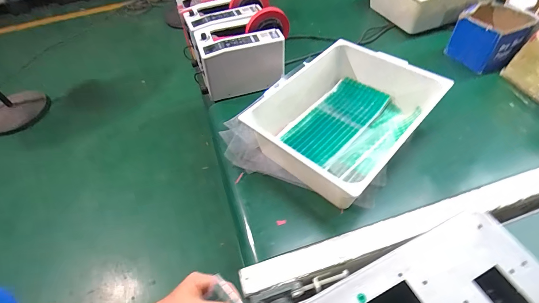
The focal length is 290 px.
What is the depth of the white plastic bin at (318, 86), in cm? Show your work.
Edges: (394, 56), (294, 176)
Physical size ~ 34.4 cm
Apparent size = sqrt((394 - 294)**2 + (176 - 56)**2) = 156 px
Distance from the camera = focal length * physical size / apparent size = 290 * 34.4 / 156 = 63.9 cm
